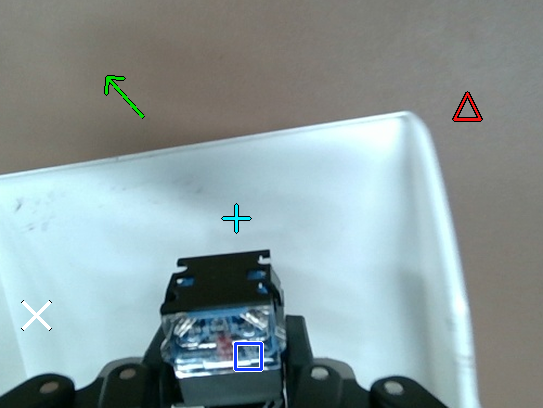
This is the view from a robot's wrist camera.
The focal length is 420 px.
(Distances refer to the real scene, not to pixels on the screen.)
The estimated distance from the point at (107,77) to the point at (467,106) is 30.0 centimetres.
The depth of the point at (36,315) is 26.1 centimetres.
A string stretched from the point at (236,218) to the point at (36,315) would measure 14.3 centimetres.
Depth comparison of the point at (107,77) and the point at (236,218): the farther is the point at (107,77).
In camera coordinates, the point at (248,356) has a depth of 12.7 centimetres.
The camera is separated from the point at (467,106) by 32.2 centimetres.
